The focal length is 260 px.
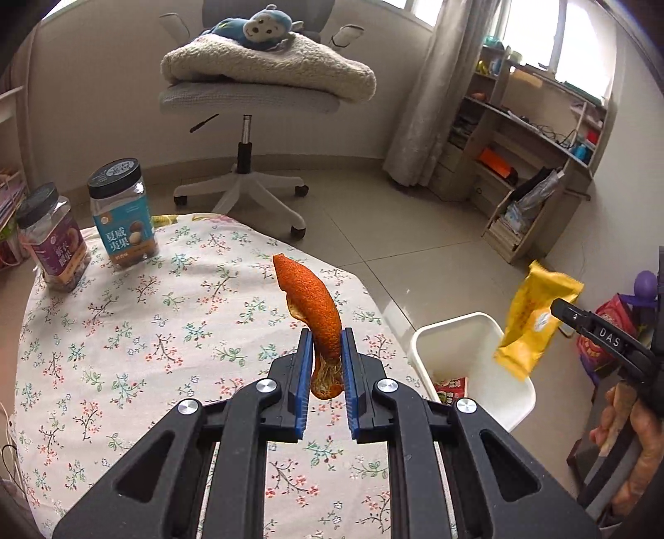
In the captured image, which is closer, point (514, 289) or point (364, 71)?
point (364, 71)

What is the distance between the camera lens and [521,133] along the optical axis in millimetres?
1070

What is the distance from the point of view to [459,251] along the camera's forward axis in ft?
3.582

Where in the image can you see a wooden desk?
(531, 137)

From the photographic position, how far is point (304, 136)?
3.991 ft

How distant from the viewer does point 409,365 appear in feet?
1.066

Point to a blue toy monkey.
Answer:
(257, 26)

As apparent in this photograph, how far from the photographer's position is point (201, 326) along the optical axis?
0.303 meters

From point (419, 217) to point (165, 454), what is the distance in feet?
4.355

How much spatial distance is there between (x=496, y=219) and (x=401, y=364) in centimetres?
128.1

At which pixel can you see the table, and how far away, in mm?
(125, 331), 262 mm

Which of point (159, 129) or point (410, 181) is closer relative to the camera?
point (159, 129)

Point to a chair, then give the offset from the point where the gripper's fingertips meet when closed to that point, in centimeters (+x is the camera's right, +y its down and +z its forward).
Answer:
[250,99], offset (-17.5, -43.4, 33.4)

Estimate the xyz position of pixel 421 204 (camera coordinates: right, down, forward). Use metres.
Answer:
(0.538, -0.397, 1.346)

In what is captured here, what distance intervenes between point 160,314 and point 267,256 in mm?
219

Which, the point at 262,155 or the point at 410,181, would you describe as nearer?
the point at 262,155

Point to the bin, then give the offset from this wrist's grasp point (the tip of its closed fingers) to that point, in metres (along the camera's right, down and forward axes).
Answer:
(468, 331), offset (0.273, 0.076, 0.300)

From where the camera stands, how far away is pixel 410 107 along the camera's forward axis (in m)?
1.123

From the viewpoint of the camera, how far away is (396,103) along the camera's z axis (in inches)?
48.82

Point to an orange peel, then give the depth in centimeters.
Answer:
[308, 298], 11.7 centimeters

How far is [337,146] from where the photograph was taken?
4.389ft

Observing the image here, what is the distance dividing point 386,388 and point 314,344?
0.153 ft

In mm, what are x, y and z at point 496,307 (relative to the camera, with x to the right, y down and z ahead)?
(692, 132, 871)
